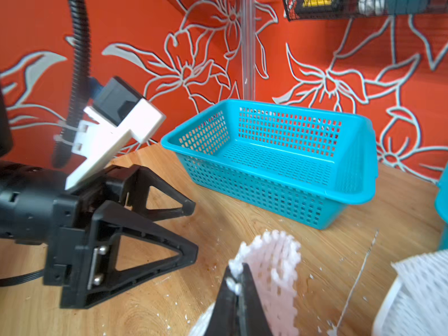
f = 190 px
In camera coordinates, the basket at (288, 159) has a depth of 479 mm.
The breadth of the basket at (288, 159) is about 338 mm.
